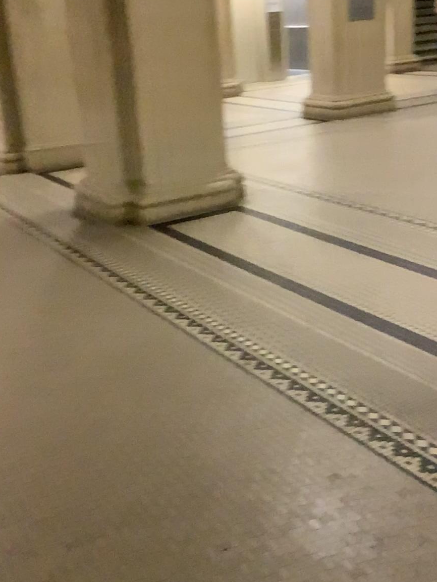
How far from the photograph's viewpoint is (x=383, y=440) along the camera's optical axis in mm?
2863

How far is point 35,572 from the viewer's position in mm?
2335

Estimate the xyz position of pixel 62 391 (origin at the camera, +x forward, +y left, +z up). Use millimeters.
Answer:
(3412, 650, -417)

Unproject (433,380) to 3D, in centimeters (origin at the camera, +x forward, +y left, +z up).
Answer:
(326, -86, -36)

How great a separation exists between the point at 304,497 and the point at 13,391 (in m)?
1.44

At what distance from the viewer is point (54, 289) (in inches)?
182

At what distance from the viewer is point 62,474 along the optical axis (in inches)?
110

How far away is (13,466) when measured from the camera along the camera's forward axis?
2869 mm

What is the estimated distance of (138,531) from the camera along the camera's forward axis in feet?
8.13

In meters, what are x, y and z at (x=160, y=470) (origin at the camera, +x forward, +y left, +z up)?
(2.79, 0.20, -0.61)

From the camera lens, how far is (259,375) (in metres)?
3.42

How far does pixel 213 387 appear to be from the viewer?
3.35 meters

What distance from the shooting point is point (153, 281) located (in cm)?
463
